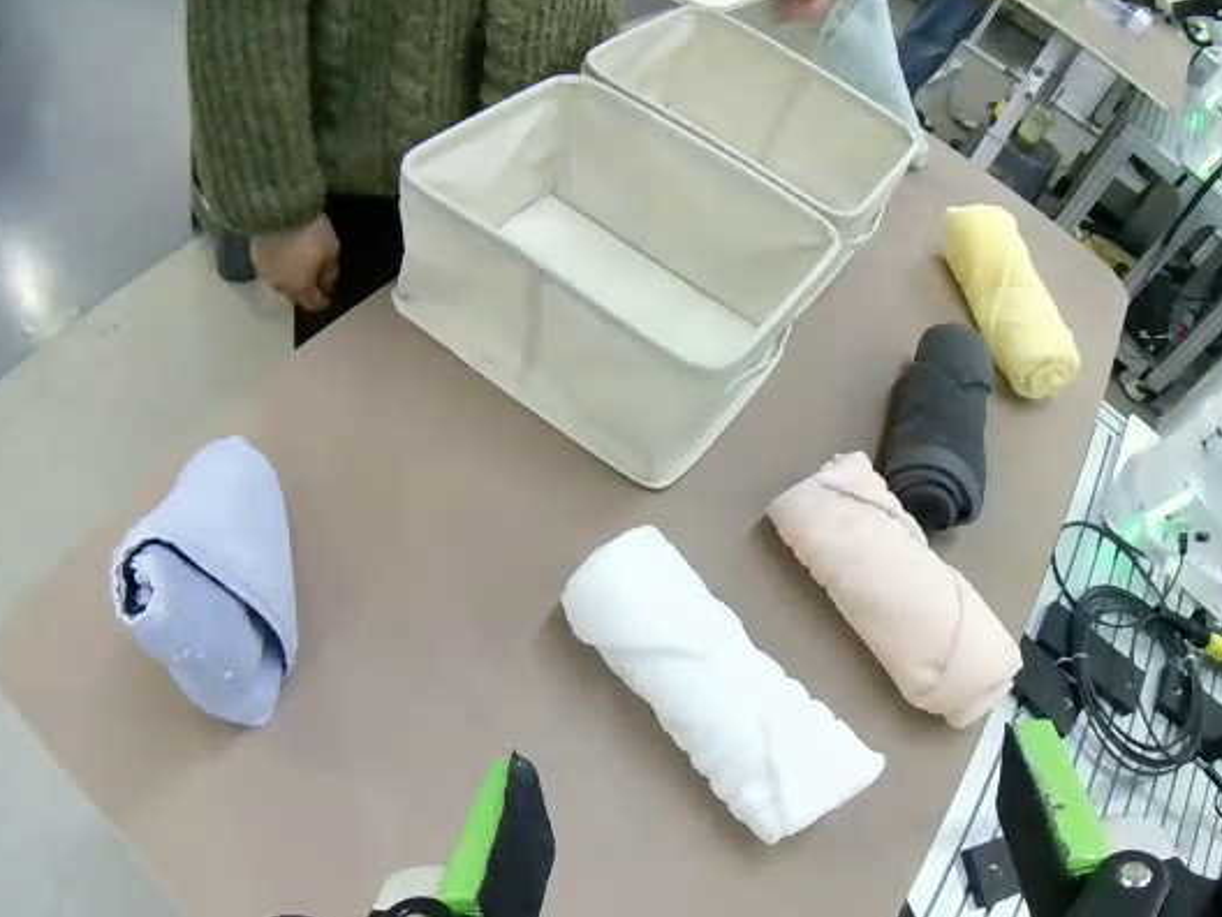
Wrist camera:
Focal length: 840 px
Confirm or deny: the white towel at column 771, row 751 is wider than 200 millimeters.
[A] No
[B] Yes
[A]

Tell me how long the white towel at column 771, row 751 is, end to end.
[A] 435 millimeters
[B] 1908 millimeters
[C] 911 millimeters
[D] 208 millimeters
[D]

What depth does the camera see the white towel at column 771, row 751 at?
[A] 470 millimeters
[B] 159 millimeters
[C] 274 millimeters
[A]

